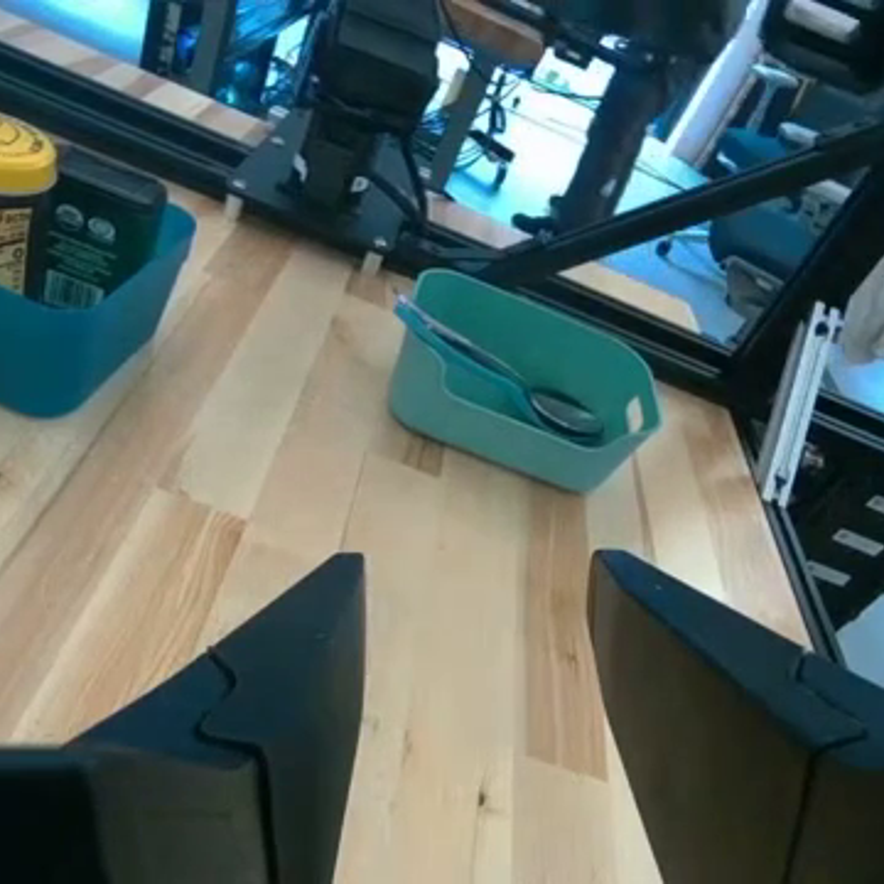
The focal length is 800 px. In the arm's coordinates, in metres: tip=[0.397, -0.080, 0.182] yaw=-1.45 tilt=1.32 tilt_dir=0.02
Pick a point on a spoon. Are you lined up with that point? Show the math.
Spoon: pixel (524, 391)
Where the gripper would land, going straight down: below the picture
Gap right in the picture ≈ 0.112 m
Gap up in the picture ≈ 0.336 m
Picture right, in the arm's axes = (cos(yaw), sin(yaw)) = (cos(-1.45), sin(-1.45)) = (0.121, -0.993)
Picture up, in the arm's axes = (-sin(yaw), cos(yaw)) = (0.993, 0.121)
Move = gap right × picture right + gap up × picture up = 0.112 × (0.121, -0.993) + 0.336 × (0.993, 0.121) = (0.347, -0.071) m
Target = tip + move = (0.397, -0.080) + (0.347, -0.071) = (0.744, -0.151) m
Length of the move = √(0.347² + (-0.071)²) = 0.354 m
Lined up (within 0.02 m)? 0.354 ≥ 0.02, so no
